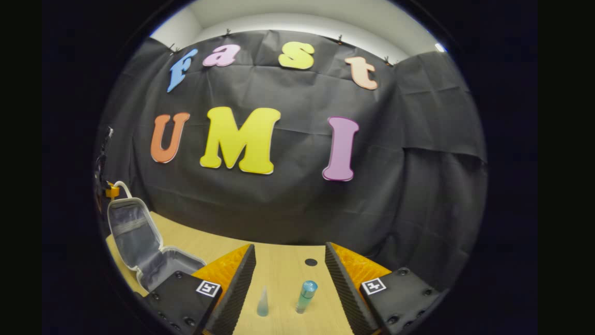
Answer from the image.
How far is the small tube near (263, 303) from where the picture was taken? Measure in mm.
247
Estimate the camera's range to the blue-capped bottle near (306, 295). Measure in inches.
10.6
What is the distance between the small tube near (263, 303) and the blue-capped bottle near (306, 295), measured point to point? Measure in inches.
3.9
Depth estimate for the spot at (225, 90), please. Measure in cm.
75.9
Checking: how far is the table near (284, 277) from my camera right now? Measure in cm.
49.5
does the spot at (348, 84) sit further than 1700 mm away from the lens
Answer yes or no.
no
